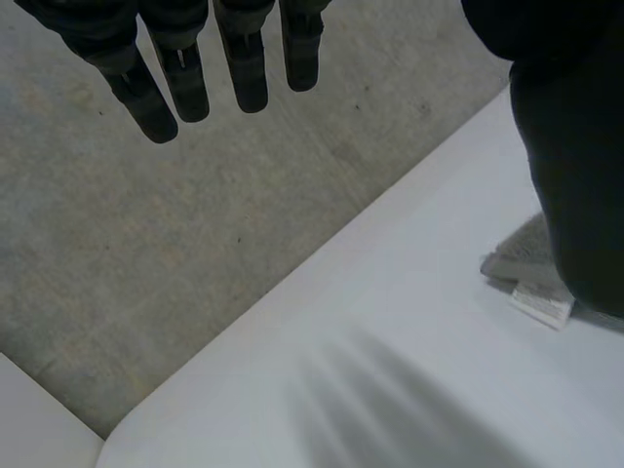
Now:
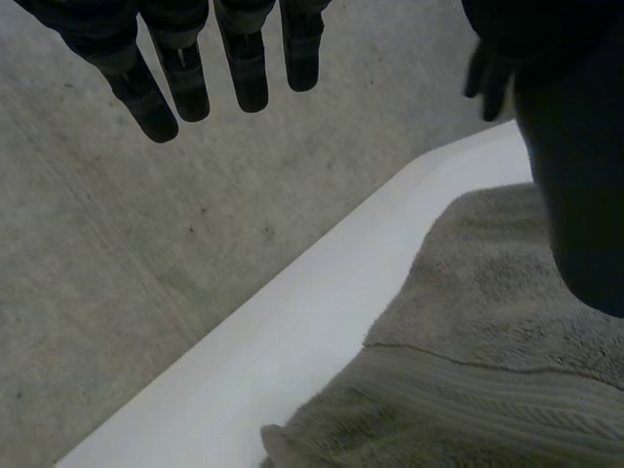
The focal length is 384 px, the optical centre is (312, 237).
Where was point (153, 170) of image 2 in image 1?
[323, 49]
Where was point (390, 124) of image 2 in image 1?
out of view
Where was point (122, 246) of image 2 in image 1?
[302, 121]
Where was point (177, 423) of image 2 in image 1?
[378, 254]
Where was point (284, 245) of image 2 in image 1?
[439, 122]
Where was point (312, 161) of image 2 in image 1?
[468, 33]
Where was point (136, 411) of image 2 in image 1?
[326, 256]
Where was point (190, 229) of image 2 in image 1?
[356, 106]
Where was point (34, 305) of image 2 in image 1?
[242, 170]
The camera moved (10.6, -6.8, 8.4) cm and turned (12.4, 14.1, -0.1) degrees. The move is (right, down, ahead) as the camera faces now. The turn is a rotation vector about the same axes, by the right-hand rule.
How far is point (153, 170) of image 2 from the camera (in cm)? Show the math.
In image 1: (323, 49)
Lens distortion: small
With the camera's turn undone = (323, 49) rotated by (-12.4, -14.1, 0.1) degrees = (230, 141)
Parallax in x = 230 - 153 = 77 px
Pixels from centre = 230 - 312 = -82 px
Depth = (focal length × move right - pixels from centre × move ahead) / parallax = (384 × 10.6 - (-82) × 8.4) / 77 = (4070.4 - (-688.8)) / 77 = 4759.2 / 77 = 61.8 cm
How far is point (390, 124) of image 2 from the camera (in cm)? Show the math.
In image 1: out of view, so can't triangulate
Estimated depth ≈ 90.1 cm
